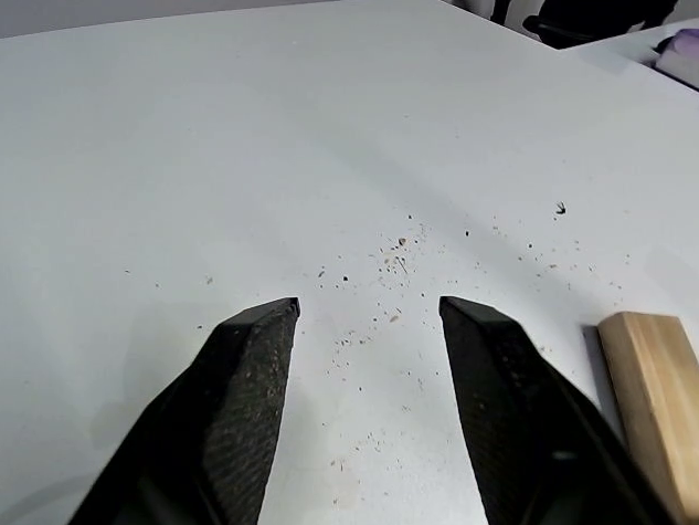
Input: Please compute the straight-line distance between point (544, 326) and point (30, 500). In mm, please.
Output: 225 mm
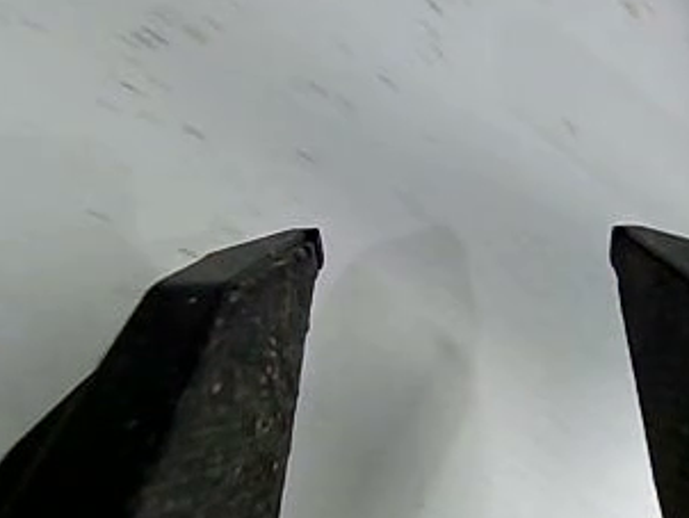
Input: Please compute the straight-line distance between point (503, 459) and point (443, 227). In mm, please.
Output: 41 mm
